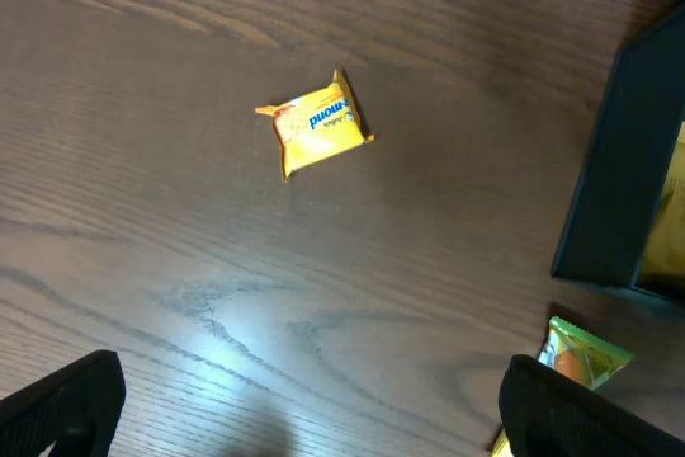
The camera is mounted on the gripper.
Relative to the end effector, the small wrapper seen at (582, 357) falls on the right.
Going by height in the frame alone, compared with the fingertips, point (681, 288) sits higher.
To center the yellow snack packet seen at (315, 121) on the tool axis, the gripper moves 0.2 inches to the right and 0.4 inches up.
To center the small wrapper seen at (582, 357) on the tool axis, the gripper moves 7.4 inches to the right and 5.2 inches down.
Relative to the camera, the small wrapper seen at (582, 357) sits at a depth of 11.1 inches.
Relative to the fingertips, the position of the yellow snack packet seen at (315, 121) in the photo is higher.
